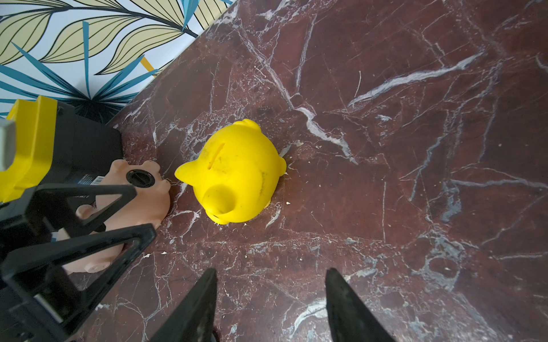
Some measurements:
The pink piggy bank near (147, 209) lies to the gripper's left.
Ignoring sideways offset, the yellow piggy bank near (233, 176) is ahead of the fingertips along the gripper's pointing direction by 4 in.
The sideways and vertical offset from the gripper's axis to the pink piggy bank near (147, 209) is 8 in left and 4 in down.
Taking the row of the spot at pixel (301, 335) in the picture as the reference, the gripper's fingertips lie above it.
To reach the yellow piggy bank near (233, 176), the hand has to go left.
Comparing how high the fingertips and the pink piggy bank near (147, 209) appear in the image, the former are lower.
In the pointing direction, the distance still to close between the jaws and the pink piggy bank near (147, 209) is 8 in.
